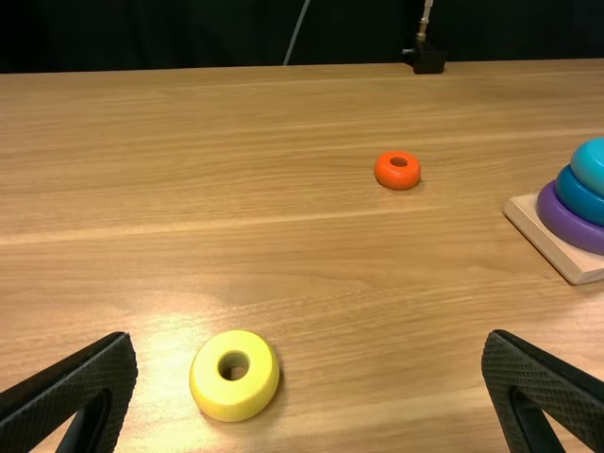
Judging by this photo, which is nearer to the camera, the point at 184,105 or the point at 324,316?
the point at 324,316

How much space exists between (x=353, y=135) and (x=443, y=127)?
0.11 metres

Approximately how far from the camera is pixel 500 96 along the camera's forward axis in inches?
20.01

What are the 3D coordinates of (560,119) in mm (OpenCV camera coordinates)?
(322, -133, 462)

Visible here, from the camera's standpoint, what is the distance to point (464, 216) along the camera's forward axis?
0.32m

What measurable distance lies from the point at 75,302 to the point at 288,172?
0.21 meters

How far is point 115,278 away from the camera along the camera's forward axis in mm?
262

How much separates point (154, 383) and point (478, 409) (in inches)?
7.14

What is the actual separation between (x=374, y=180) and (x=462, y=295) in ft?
0.46

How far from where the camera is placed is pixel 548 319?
0.804 feet

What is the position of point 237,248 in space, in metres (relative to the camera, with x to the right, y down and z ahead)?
(-0.053, 0.019, 0.287)

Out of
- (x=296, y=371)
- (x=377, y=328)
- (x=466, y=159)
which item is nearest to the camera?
(x=296, y=371)

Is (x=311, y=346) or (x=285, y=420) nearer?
(x=285, y=420)

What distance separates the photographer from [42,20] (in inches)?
23.61

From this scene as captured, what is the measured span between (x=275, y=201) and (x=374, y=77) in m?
0.32

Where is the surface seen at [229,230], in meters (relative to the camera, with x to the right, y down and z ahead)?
(-0.061, 0.005, 0.301)

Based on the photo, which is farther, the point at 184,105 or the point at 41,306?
the point at 184,105

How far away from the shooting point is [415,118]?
17.80 inches

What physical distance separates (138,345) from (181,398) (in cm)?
4.6

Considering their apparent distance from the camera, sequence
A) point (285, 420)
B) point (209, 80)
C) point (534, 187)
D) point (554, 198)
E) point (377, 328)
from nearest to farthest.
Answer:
point (285, 420) → point (377, 328) → point (554, 198) → point (534, 187) → point (209, 80)

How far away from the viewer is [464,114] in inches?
18.28

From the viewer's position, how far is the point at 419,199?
33.6 centimetres

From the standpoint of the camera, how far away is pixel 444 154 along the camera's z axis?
1.295ft
